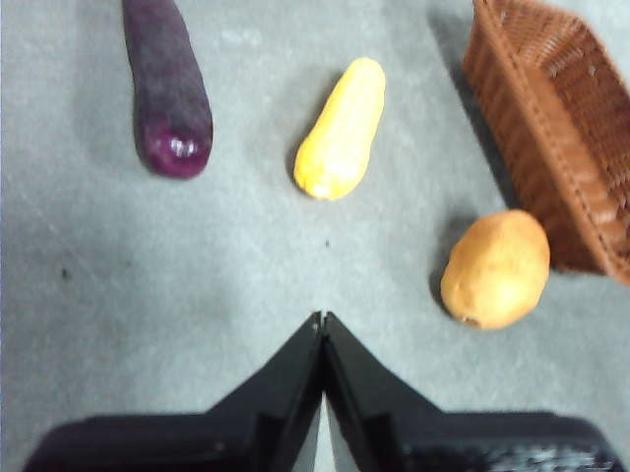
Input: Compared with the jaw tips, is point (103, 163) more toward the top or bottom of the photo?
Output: top
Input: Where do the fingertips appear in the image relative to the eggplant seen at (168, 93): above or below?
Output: below
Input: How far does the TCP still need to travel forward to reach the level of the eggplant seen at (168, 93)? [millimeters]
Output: 134 mm
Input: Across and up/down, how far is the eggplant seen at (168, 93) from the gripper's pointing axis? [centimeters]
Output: left by 8.1 cm; up by 5.9 cm
